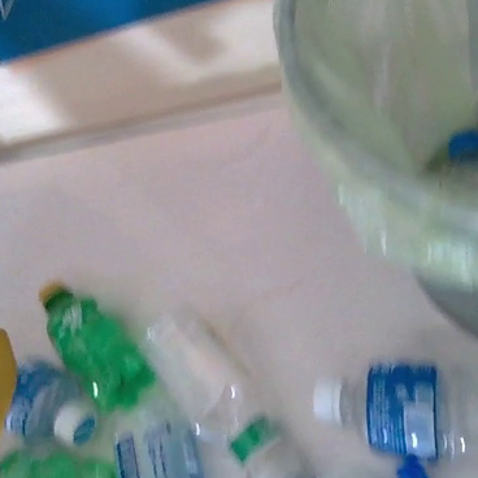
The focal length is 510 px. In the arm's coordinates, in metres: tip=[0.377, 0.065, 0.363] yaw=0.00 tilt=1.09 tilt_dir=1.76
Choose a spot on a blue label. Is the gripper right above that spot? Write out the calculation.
Blue label: at (400, 412)
Spot straight below the gripper: (422, 468)
Error right in the picture ≈ -0.006 m
Error up in the picture ≈ 0.031 m
Picture right, in the arm's axes = (cos(yaw), sin(yaw)) = (cos(0.00), sin(0.00)) = (1.000, 0.000)
Picture up, in the arm's axes = (-sin(yaw), cos(yaw)) = (0.000, 1.000)
Move = error right × picture right + error up × picture up = -0.006 × (1.000, 0.000) + 0.031 × (0.000, 1.000) = (-0.006, 0.031) m
Goal = tip + move = (0.377, 0.065) + (-0.006, 0.031) = (0.371, 0.096) m
Distance to move = √((-0.006)² + 0.031²) = 0.032 m
Lined up (within 0.02 m)? 0.032 ≥ 0.02, so no
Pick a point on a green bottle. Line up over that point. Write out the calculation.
Green bottle: at (98, 351)
Spot straight below the gripper: (422, 468)
Error right in the picture ≈ -0.260 m
Error up in the picture ≈ 0.094 m
Picture right, in the arm's axes = (cos(yaw), sin(yaw)) = (cos(0.00), sin(0.00)) = (1.000, 0.000)
Picture up, in the arm's axes = (-sin(yaw), cos(yaw)) = (0.000, 1.000)
Move = error right × picture right + error up × picture up = -0.260 × (1.000, 0.000) + 0.094 × (0.000, 1.000) = (-0.260, 0.094) m
Goal = tip + move = (0.377, 0.065) + (-0.260, 0.094) = (0.117, 0.159) m
Distance to move = √((-0.260)² + 0.094²) = 0.276 m
Lined up before moving (within 0.02 m)? 0.276 ≥ 0.02, so no
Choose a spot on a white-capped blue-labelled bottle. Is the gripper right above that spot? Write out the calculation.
White-capped blue-labelled bottle: at (48, 407)
Spot straight below the gripper: (422, 468)
Error right in the picture ≈ -0.310 m
Error up in the picture ≈ 0.051 m
Picture right, in the arm's axes = (cos(yaw), sin(yaw)) = (cos(0.00), sin(0.00)) = (1.000, 0.000)
Picture up, in the arm's axes = (-sin(yaw), cos(yaw)) = (0.000, 1.000)
Move = error right × picture right + error up × picture up = -0.310 × (1.000, 0.000) + 0.051 × (0.000, 1.000) = (-0.310, 0.051) m
Goal = tip + move = (0.377, 0.065) + (-0.310, 0.051) = (0.067, 0.116) m
Distance to move = √((-0.310)² + 0.051²) = 0.314 m
Lined up (within 0.02 m)? 0.314 ≥ 0.02, so no
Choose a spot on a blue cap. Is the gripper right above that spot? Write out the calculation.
Blue cap: at (466, 146)
Spot straight below the gripper: (422, 468)
Error right in the picture ≈ 0.079 m
Error up in the picture ≈ 0.243 m
Picture right, in the arm's axes = (cos(yaw), sin(yaw)) = (cos(0.00), sin(0.00)) = (1.000, 0.000)
Picture up, in the arm's axes = (-sin(yaw), cos(yaw)) = (0.000, 1.000)
Move = error right × picture right + error up × picture up = 0.079 × (1.000, 0.000) + 0.243 × (0.000, 1.000) = (0.079, 0.243) m
Goal = tip + move = (0.377, 0.065) + (0.079, 0.243) = (0.456, 0.308) m
Distance to move = √(0.079² + 0.243²) = 0.256 m
Lined up (within 0.02 m)? 0.256 ≥ 0.02, so no
